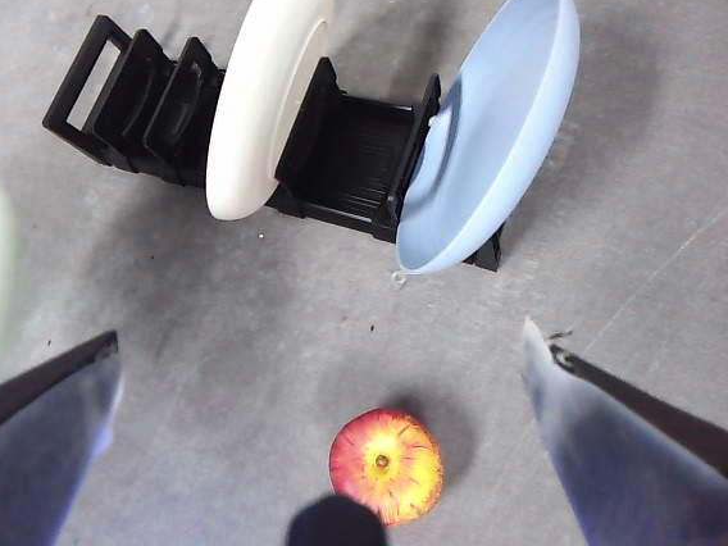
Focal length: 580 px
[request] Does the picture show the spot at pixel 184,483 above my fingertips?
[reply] no
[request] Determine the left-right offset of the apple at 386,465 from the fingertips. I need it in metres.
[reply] right by 0.036
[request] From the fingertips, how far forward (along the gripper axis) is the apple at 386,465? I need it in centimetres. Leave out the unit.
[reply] 16.5
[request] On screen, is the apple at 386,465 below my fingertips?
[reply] yes
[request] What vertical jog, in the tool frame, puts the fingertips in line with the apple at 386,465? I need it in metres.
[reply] down by 0.187
